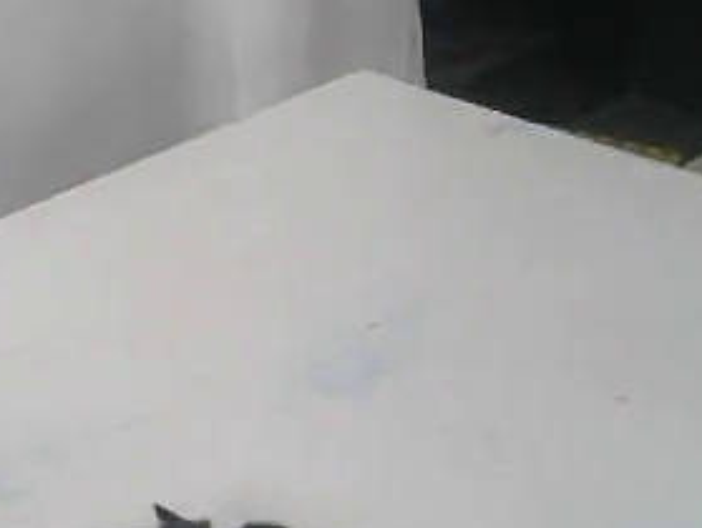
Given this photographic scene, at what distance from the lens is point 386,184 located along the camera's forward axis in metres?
0.82

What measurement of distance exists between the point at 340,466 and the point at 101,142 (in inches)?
16.15

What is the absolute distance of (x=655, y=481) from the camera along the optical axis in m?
0.56

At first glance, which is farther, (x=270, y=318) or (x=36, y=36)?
(x=36, y=36)

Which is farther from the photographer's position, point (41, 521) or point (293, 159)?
point (293, 159)

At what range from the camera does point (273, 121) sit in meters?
0.92

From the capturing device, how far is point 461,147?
2.871 ft

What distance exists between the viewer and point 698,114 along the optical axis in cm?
261.6

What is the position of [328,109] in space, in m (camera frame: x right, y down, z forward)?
(-0.018, -0.117, 0.945)

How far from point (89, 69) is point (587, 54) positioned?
6.451 feet

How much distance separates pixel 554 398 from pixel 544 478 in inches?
2.48

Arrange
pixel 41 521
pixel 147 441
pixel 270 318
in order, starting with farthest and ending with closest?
pixel 270 318 > pixel 147 441 > pixel 41 521

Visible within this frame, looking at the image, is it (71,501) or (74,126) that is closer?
(71,501)

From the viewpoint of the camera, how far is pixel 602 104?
8.771 feet

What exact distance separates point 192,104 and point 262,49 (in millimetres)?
82

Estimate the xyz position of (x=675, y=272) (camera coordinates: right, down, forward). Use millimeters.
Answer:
(179, 5, 717)

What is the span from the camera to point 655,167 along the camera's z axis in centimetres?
84.1

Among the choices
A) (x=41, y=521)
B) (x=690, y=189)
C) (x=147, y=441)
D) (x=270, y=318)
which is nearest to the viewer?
(x=41, y=521)

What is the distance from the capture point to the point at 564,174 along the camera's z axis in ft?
2.74

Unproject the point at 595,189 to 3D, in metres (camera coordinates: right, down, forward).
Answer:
(0.153, -0.047, 0.812)

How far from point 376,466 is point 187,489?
0.09m

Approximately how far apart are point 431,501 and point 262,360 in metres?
0.14

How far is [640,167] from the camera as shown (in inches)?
33.10
